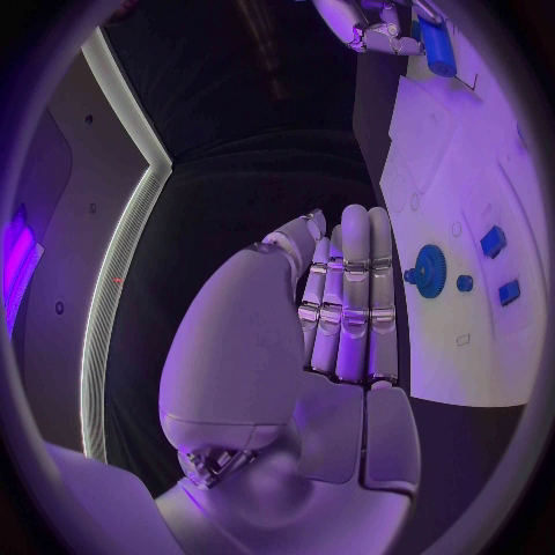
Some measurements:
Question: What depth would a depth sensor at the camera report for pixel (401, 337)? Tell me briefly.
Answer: Looks like 254 mm.

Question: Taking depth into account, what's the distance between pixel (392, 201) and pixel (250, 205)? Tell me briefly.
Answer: It comes to 627 mm.

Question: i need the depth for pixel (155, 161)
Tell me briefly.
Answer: Pixel (155, 161) sits about 1155 mm away.

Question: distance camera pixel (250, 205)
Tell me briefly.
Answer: About 743 mm.

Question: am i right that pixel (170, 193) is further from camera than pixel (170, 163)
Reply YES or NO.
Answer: NO

